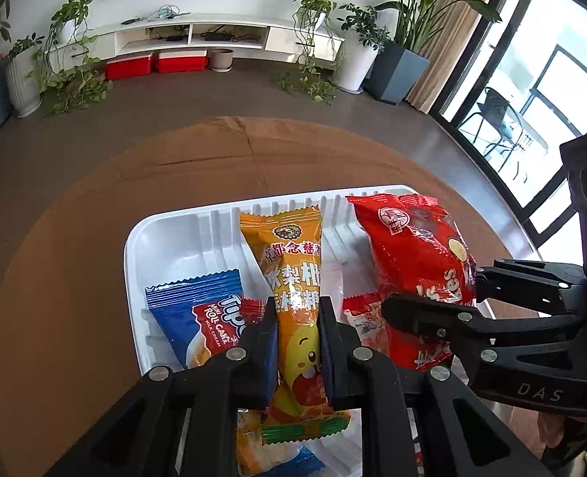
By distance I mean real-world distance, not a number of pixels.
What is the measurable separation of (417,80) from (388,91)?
0.459 m

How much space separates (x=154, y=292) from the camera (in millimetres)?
141

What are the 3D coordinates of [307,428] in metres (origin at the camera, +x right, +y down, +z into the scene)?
(0.006, 0.087, 0.093)

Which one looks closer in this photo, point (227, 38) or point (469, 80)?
point (227, 38)

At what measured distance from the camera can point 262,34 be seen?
1.309 m

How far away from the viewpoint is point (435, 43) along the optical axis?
1.500m

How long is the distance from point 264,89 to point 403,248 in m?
1.625

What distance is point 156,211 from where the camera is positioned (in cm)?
21.3

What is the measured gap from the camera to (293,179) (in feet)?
0.923

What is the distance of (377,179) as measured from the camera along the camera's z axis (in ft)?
1.080

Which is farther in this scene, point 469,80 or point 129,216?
point 469,80

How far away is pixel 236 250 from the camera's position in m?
0.203

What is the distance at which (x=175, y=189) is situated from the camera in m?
0.232

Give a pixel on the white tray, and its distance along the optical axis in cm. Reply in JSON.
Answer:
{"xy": [171, 228], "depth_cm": 16.8}

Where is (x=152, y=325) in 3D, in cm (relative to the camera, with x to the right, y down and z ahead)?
(-8.5, 5.2, 13.0)

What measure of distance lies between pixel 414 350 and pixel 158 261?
18.1 centimetres

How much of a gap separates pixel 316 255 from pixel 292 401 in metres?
0.072

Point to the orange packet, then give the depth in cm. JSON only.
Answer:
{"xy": [293, 289], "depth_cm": 11.6}

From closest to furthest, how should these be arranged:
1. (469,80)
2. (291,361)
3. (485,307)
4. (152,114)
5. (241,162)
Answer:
(291,361), (485,307), (241,162), (152,114), (469,80)
